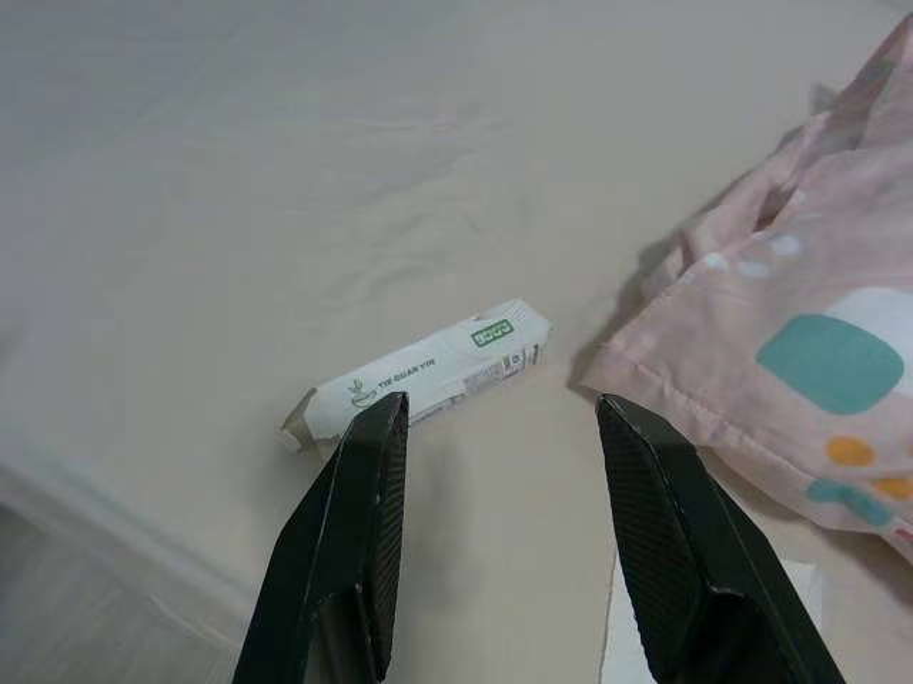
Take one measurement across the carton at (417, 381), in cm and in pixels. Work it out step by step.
Actual size ≈ 16.5 cm
Edges: (286, 441), (548, 322)
Size in the image = √((548 - 286)² + (441 - 322)²) = 288 px
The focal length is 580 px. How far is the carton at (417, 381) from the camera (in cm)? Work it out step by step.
Distance from the camera = focal length · actual size / size in the image = 580 · 16.5 / 288 = 33.2 cm
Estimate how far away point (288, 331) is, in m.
0.376
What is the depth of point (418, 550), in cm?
31.0
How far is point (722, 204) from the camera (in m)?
0.366
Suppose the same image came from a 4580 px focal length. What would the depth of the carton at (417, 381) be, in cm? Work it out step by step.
Distance from the camera = focal length · actual size / size in the image = 4580 · 16.5 / 288 = 262.4 cm
